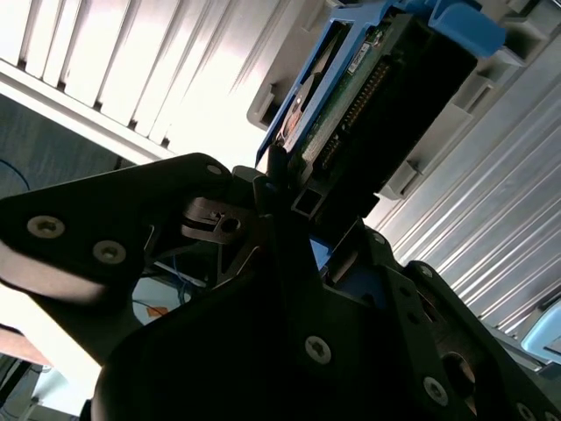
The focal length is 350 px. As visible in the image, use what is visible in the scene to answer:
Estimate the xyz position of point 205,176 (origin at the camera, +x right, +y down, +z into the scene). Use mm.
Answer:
(-23, -10, 107)

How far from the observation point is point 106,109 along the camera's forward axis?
377 millimetres

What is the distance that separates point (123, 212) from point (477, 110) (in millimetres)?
365

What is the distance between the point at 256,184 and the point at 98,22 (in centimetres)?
32.6

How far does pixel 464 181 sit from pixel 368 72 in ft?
1.19

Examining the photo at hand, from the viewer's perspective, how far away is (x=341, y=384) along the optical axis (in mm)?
67

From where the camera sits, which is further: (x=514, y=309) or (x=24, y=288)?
(x=514, y=309)

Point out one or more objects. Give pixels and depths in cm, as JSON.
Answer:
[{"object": "disk", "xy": [351, 96], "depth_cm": 11.1}]

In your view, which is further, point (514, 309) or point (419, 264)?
point (514, 309)

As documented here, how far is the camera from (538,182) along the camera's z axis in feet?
1.36

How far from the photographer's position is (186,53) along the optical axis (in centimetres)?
34.8

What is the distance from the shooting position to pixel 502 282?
49.3cm

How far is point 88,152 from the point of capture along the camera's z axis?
129.5 centimetres

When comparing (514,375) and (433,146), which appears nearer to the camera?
(514,375)

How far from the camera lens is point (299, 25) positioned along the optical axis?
0.33m

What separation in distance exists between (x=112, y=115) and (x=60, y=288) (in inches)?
14.29

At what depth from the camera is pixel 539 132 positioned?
384 mm

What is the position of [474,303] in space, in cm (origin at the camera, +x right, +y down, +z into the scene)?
(29.1, 14.2, 51.4)
